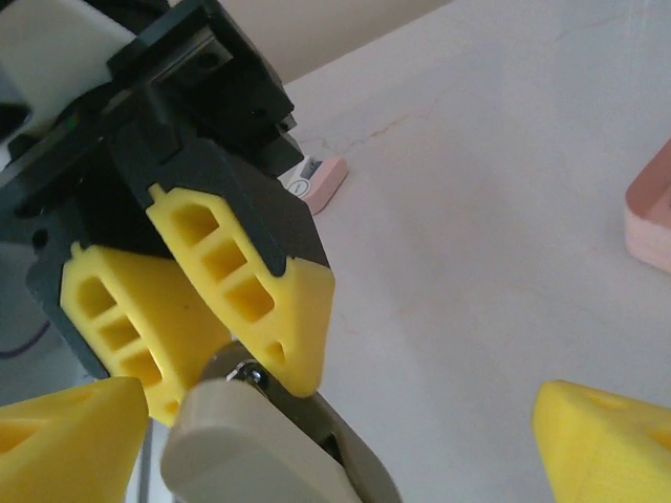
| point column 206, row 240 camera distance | 105 mm |
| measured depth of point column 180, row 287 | 125 mm |
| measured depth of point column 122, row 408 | 84 mm |
